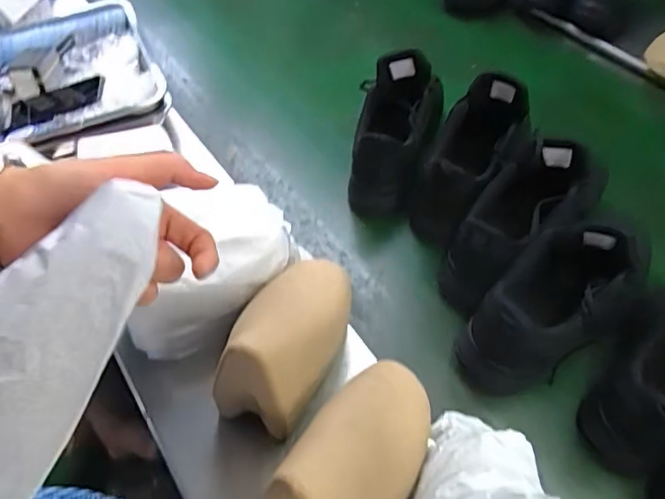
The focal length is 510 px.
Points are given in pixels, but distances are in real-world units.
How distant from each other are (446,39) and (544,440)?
82.7cm

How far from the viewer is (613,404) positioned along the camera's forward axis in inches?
20.04

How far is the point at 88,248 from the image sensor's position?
22.7cm

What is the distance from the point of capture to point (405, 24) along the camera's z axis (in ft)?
3.645

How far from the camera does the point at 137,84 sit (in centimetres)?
78.2

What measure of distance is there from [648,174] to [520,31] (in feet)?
1.302

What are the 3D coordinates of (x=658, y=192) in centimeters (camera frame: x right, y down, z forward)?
(54.2, -9.5, 85.4)

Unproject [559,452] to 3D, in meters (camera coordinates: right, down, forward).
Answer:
(0.253, 0.226, 0.572)

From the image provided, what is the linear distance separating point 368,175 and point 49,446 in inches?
22.27

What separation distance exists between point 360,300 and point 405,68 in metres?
0.326

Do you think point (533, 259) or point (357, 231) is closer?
point (533, 259)

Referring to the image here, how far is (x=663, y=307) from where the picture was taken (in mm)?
520

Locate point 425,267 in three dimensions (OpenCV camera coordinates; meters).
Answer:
(0.122, 0.023, 0.673)

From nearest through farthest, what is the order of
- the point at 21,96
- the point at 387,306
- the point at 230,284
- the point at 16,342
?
the point at 16,342 → the point at 230,284 → the point at 387,306 → the point at 21,96

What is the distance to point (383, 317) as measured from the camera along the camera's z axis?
63.6 centimetres

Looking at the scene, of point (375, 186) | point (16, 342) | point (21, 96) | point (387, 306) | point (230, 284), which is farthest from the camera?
point (21, 96)

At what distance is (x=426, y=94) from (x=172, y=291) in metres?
0.434

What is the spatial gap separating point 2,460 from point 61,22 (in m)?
0.925

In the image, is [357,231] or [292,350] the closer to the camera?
[292,350]

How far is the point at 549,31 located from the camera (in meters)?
1.034

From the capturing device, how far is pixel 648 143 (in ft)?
2.933

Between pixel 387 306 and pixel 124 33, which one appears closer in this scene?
pixel 387 306

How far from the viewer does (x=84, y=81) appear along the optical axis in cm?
80.7
